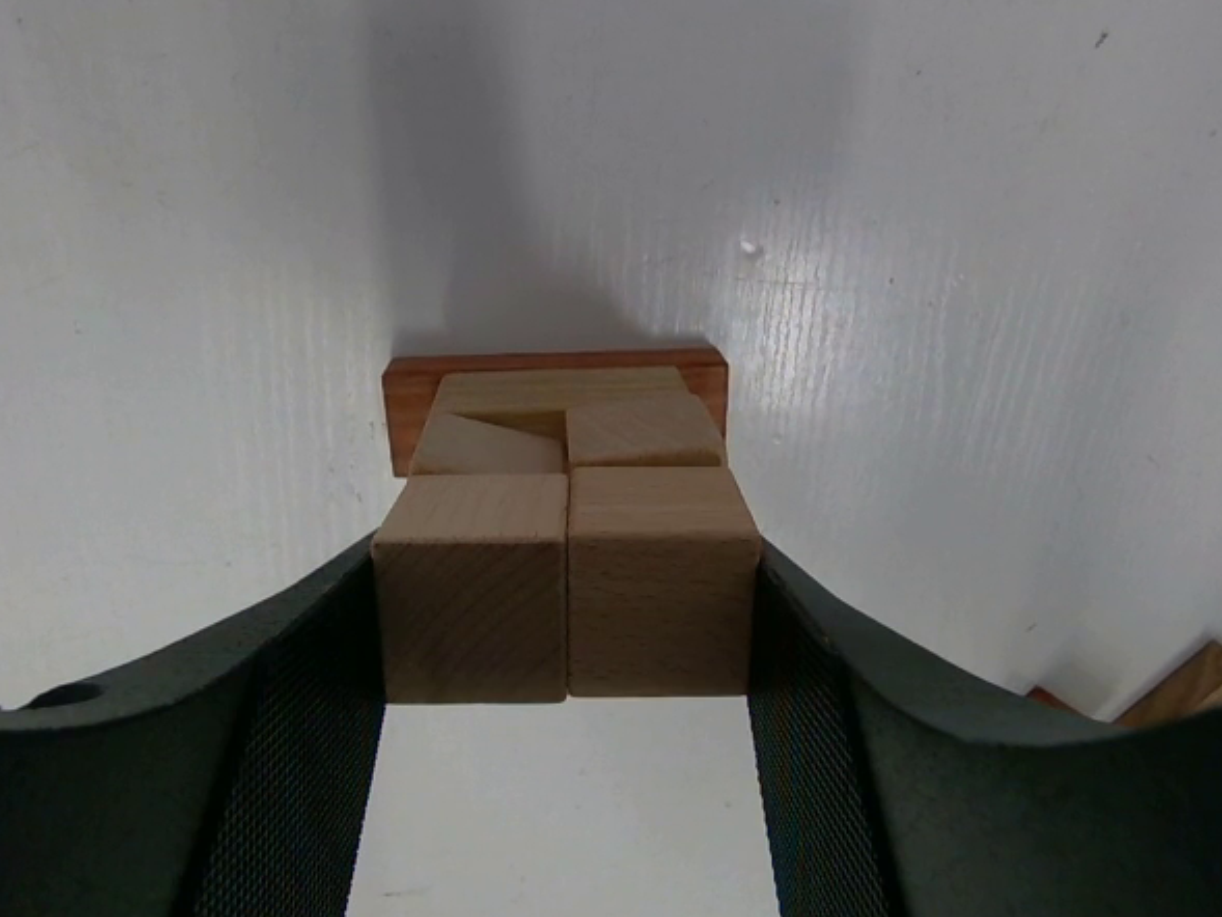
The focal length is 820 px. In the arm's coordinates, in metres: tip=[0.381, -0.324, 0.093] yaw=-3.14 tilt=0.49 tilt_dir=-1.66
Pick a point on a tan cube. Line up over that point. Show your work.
Tan cube: at (662, 538)
Where the gripper would land: (570, 545)
Error right in the picture ≈ 0.014 m
Error up in the picture ≈ 0.013 m
Picture right, in the arm's axes = (cos(yaw), sin(yaw)) = (cos(-3.14), sin(-3.14)) = (-1.000, -0.002)
Picture up, in the arm's axes = (-sin(yaw), cos(yaw)) = (0.002, -1.000)
Move = error right × picture right + error up × picture up = 0.014 × (-1.000, -0.002) + 0.013 × (0.002, -1.000) = (-0.014, -0.013) m
Goal = tip + move = (0.381, -0.324) + (-0.014, -0.013) = (0.367, -0.337) m
Length of the move = √((-0.014)² + (-0.013)²) = 0.019 m
Lined up already (within 0.02 m)? 0.019 < 0.02, so yes
